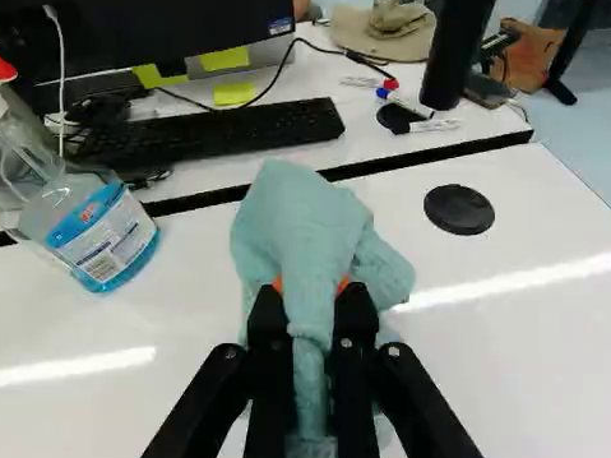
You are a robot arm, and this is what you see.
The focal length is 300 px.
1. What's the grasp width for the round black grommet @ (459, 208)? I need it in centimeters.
9.2 centimeters.
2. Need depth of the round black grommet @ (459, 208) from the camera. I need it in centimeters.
41.3 centimeters.
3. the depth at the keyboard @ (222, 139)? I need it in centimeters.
50.0 centimeters.
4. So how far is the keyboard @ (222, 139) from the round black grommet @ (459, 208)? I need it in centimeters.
37.6 centimeters.
